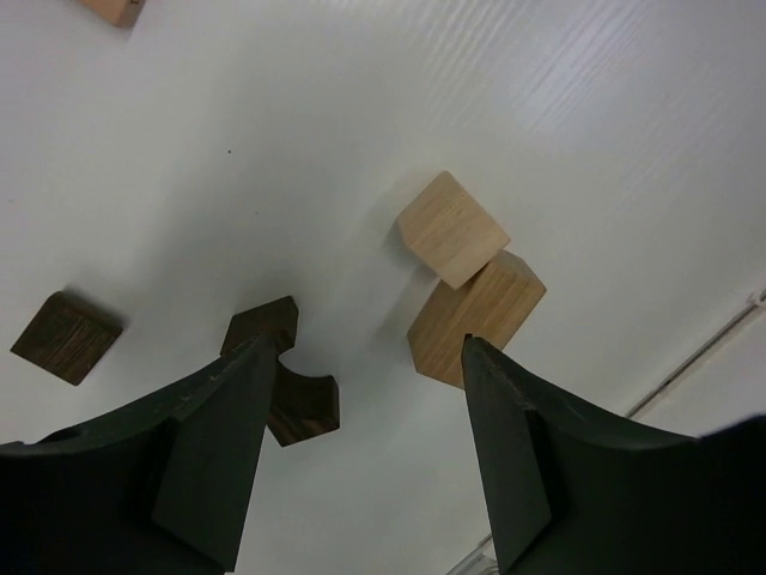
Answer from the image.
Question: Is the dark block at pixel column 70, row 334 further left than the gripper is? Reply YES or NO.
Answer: YES

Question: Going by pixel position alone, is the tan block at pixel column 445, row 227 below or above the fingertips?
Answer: above

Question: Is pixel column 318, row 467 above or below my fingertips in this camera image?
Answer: below

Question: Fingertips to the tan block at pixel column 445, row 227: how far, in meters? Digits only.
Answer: 0.055

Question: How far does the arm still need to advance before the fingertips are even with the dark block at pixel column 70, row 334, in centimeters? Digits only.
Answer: 2.8

